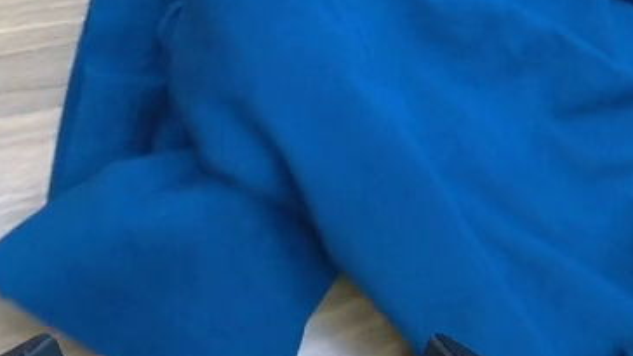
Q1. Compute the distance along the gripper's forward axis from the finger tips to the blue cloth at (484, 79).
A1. 16.8 cm.

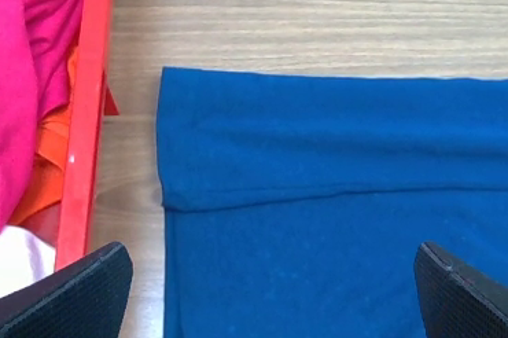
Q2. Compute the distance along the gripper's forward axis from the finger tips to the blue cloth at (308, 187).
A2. 14.2 cm.

